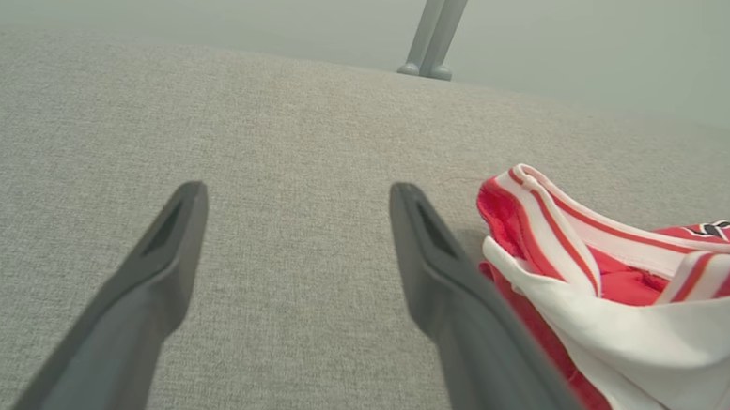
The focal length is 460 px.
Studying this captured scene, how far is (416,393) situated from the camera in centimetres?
21.6

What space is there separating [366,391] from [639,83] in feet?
3.081

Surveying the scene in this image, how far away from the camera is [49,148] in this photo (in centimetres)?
24.9

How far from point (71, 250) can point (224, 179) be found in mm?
95

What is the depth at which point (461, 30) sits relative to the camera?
30.51 inches

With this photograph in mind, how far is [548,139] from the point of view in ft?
1.360

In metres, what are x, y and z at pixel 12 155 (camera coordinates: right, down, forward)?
(-0.208, -0.029, 0.238)

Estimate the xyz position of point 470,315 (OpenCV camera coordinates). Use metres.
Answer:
(0.017, 0.018, 0.081)

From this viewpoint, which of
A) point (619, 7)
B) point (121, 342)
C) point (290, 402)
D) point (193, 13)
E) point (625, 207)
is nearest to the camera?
point (121, 342)

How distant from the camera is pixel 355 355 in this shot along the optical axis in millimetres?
220

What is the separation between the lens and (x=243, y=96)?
34.5 centimetres

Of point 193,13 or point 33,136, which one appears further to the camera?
point 193,13

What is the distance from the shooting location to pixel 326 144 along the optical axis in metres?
0.324

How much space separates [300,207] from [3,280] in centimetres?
15.7

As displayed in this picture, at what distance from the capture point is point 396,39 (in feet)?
2.514

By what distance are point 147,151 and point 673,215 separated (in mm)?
379

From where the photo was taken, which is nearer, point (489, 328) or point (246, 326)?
point (489, 328)

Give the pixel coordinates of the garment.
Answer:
[623, 290]
